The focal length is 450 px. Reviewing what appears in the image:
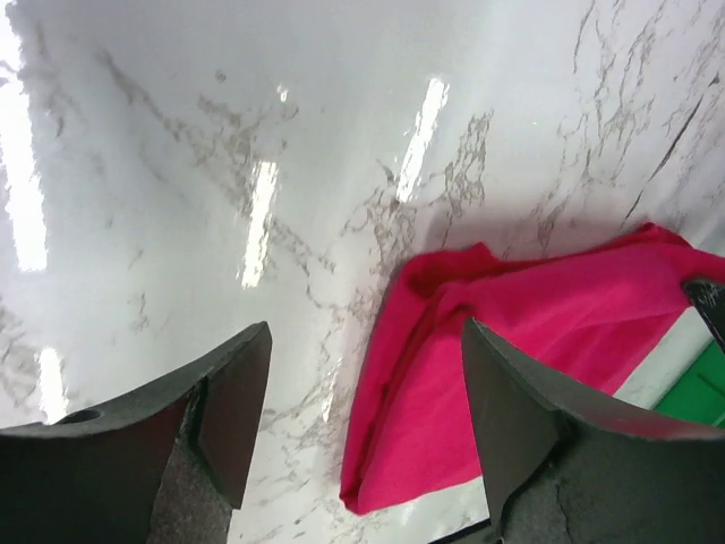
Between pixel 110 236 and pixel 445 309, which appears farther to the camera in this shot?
pixel 445 309

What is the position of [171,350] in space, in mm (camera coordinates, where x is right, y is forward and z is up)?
(-85, 192, -33)

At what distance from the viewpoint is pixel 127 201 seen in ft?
0.483

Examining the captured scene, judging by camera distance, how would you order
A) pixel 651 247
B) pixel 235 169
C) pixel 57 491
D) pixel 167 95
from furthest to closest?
pixel 651 247 > pixel 235 169 > pixel 167 95 > pixel 57 491

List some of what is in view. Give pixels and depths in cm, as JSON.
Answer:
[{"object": "crimson t-shirt", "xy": [534, 329], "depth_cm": 21.2}]

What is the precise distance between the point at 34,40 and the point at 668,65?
0.266 m

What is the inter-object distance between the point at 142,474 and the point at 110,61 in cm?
11.4

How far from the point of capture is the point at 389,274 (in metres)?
0.223

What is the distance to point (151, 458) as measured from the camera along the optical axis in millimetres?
67

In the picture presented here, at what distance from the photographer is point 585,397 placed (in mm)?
82

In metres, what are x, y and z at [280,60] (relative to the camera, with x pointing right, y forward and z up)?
(-0.028, 0.142, 0.069)

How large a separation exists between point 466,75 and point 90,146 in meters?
0.136

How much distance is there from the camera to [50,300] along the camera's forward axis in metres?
0.156

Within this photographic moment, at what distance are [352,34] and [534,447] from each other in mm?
135

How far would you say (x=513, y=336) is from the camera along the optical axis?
0.204 m

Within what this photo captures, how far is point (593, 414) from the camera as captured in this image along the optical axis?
0.072 m

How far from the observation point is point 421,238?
218 mm

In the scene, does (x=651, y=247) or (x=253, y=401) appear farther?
(x=651, y=247)
